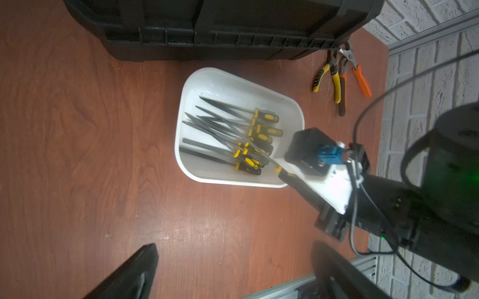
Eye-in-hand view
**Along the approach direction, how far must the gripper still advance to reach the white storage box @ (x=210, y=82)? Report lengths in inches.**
About 9.9 inches.

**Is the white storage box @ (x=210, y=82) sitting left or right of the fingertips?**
Left.

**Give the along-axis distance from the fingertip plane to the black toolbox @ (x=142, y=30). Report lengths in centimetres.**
Still 14.3 centimetres.

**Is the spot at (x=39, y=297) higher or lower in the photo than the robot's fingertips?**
The spot at (x=39, y=297) is lower in the photo.

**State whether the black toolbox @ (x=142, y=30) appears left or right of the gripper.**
For the black toolbox @ (x=142, y=30), it's left.

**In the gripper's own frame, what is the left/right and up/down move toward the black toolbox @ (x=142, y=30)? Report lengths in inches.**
Move the gripper 3.7 inches left and 4.6 inches up.

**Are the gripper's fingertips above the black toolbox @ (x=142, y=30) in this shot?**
No.

